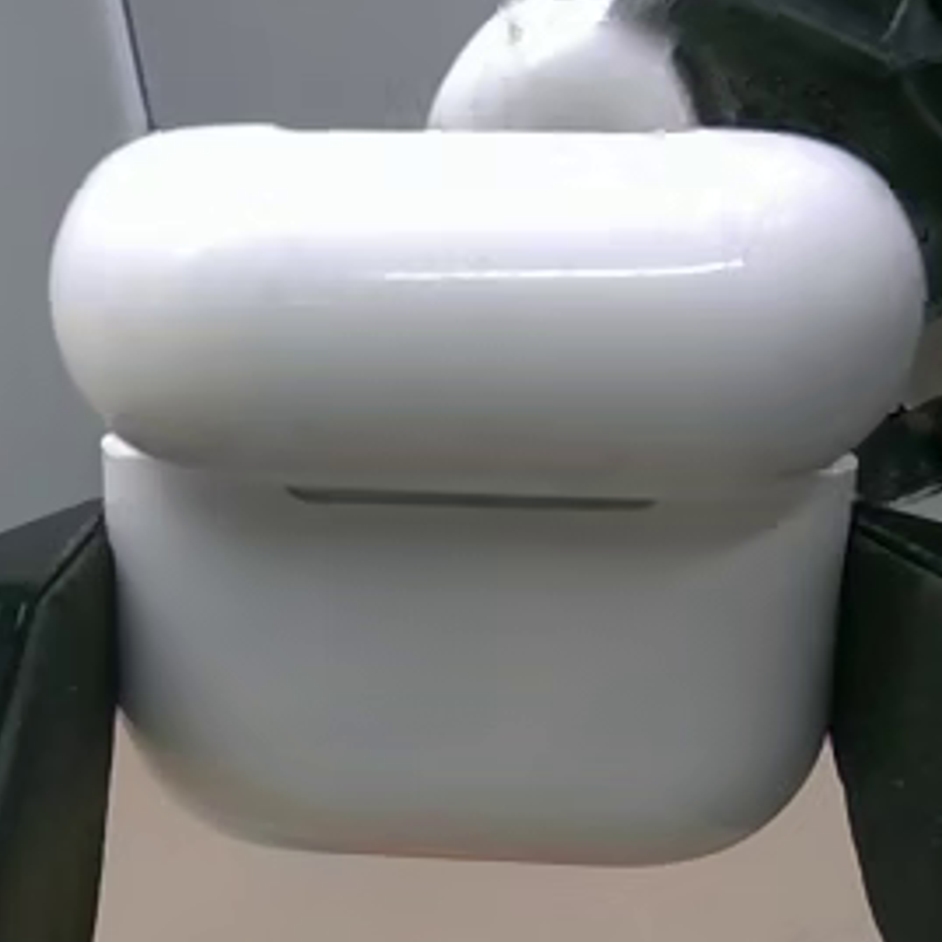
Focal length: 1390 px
<question>How wide is the white case, so I know how far to open the claw?</question>
<answer>48 mm</answer>
